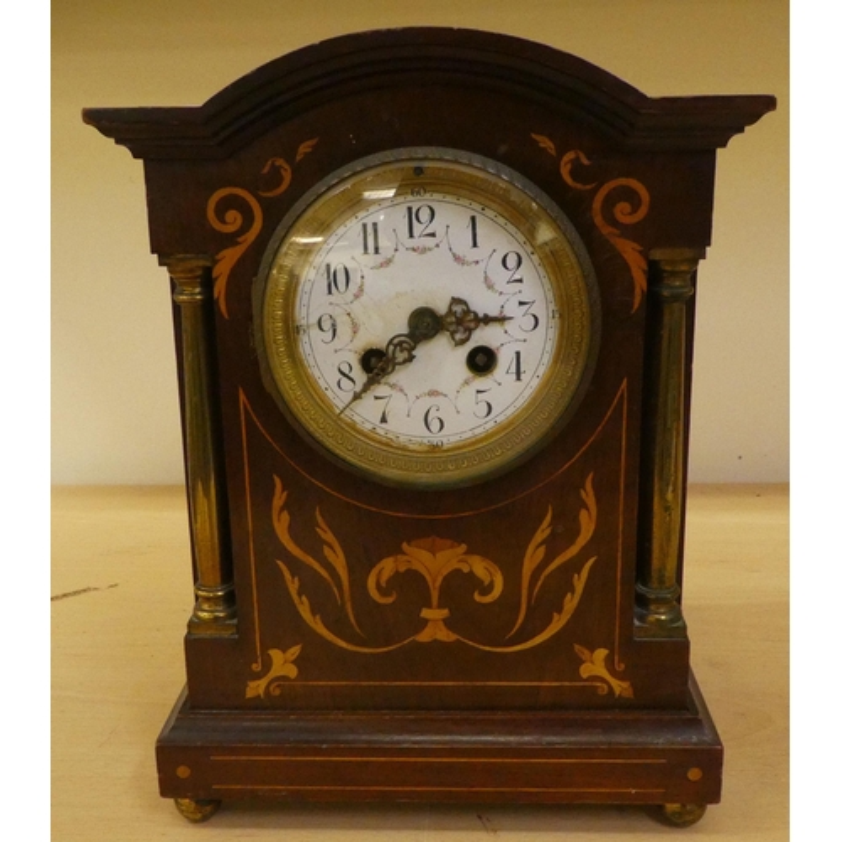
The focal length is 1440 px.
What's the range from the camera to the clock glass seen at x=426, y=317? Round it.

56 centimeters

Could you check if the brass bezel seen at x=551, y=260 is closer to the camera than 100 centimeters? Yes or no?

Yes

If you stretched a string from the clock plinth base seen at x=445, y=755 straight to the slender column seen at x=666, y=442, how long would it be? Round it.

15 centimeters

